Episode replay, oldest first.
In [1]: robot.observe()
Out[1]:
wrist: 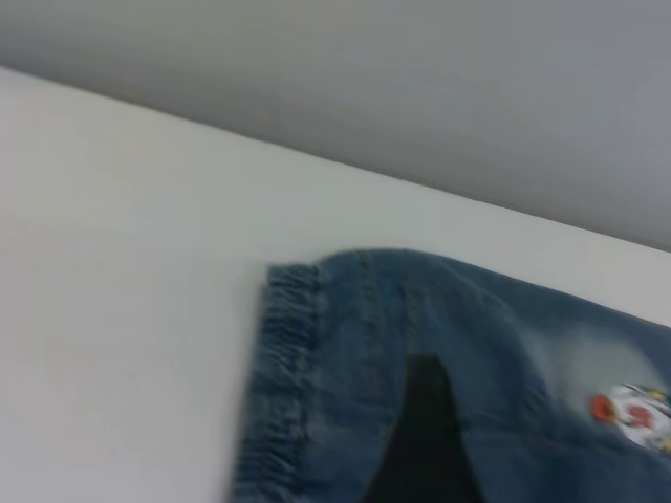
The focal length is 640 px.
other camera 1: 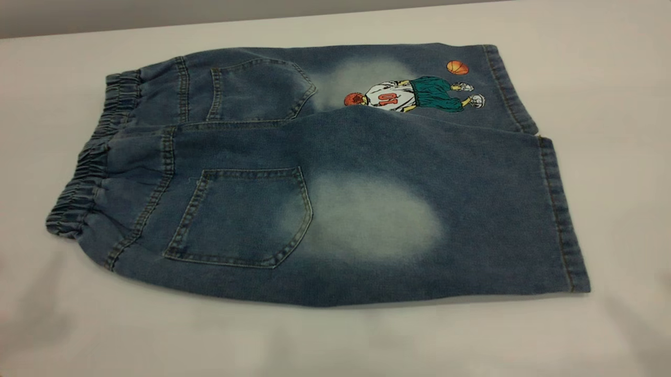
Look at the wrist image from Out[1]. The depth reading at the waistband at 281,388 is 47.4 centimeters.
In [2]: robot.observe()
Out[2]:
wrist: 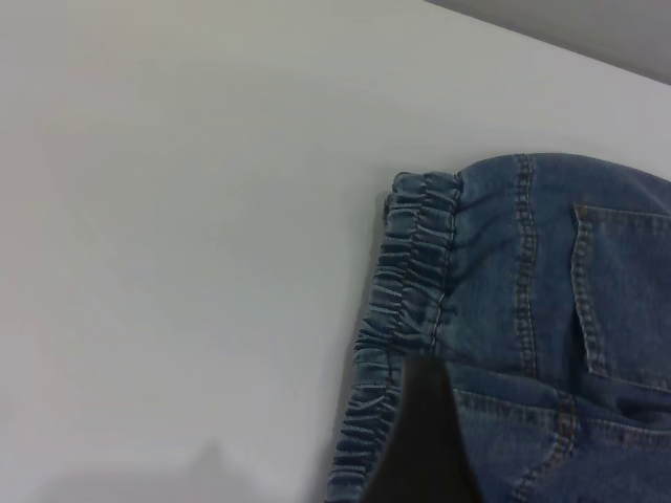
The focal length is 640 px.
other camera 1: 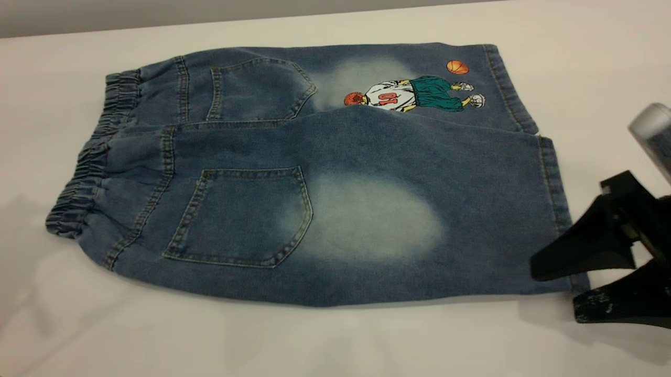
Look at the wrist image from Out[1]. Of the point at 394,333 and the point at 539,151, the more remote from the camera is the point at 539,151.
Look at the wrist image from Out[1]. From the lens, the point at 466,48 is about 64.0 centimeters away.
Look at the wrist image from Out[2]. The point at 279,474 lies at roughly 32.5 centimeters from the camera.
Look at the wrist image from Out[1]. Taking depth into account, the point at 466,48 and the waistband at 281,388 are 38.6 centimeters apart.
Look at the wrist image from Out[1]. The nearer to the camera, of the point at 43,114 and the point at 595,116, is the point at 43,114.
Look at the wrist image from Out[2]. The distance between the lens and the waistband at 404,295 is 36.4 centimeters.
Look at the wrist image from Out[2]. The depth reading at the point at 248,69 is 42.7 centimeters.
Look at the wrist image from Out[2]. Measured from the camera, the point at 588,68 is 51.8 centimeters away.
